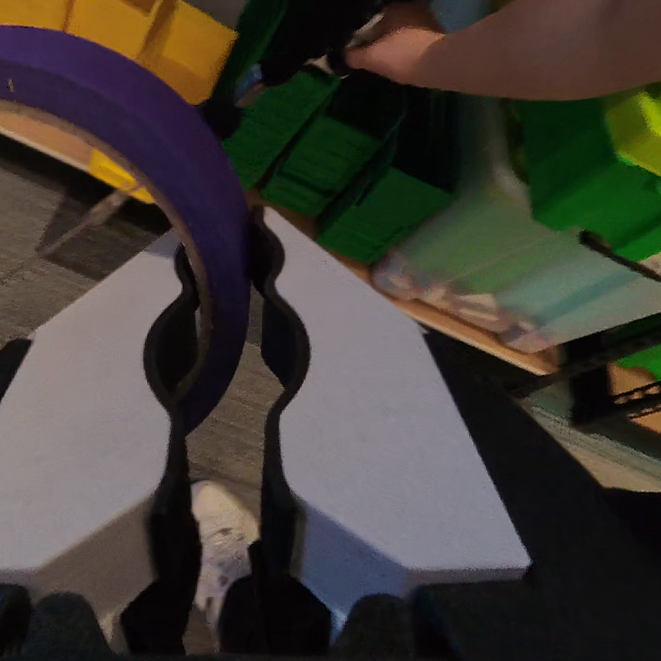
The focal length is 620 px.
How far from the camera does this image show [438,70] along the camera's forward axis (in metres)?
0.476

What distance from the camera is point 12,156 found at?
0.853 metres

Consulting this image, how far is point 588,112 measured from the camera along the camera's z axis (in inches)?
26.87

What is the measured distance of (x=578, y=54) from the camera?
1.161 feet

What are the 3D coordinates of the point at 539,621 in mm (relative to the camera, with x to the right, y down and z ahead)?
(19, 27, 66)

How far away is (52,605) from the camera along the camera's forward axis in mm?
60

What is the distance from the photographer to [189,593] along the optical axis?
2.080ft

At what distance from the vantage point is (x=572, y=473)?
0.266 ft

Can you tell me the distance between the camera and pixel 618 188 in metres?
0.676

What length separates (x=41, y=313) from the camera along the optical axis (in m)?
0.794
